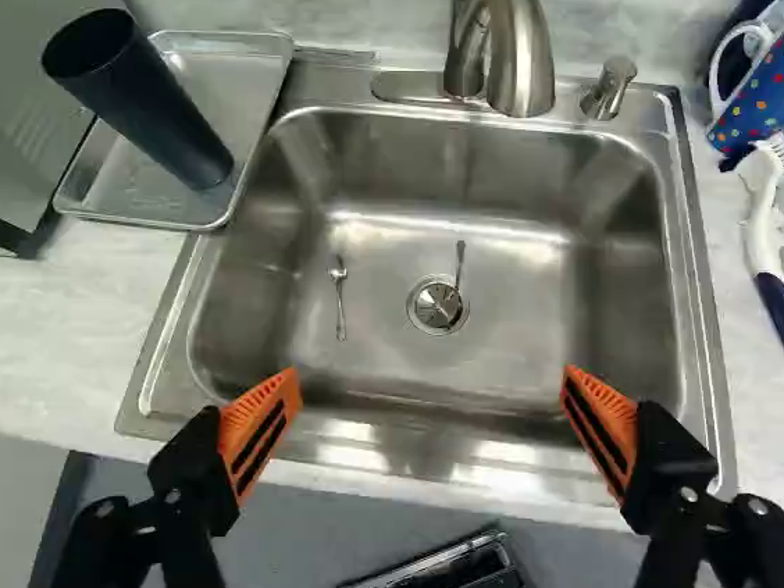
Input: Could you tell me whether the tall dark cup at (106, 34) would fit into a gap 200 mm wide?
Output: yes
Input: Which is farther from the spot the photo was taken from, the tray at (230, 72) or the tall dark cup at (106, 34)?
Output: the tray
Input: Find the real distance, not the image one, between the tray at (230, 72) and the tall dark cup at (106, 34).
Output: 210 mm
